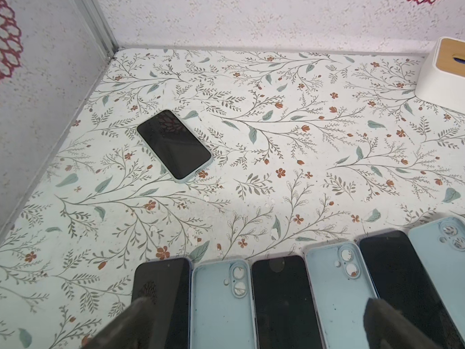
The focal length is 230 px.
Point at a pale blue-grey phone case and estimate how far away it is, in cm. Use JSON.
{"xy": [222, 317], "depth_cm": 26.9}
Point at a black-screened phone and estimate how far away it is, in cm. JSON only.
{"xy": [402, 283], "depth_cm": 28.3}
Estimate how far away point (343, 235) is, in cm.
32.1
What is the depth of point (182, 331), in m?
0.26
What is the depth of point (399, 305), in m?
0.27
